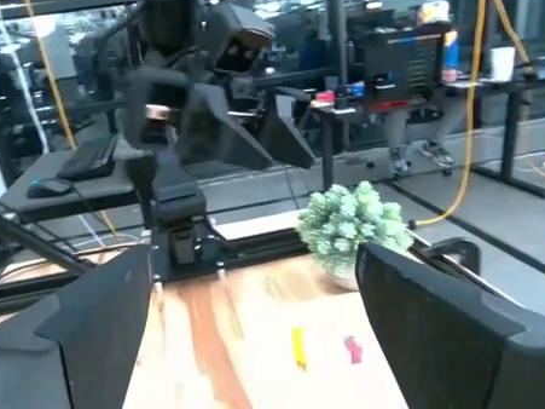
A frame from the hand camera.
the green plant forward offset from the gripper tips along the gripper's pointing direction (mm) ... 379
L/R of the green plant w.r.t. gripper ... right
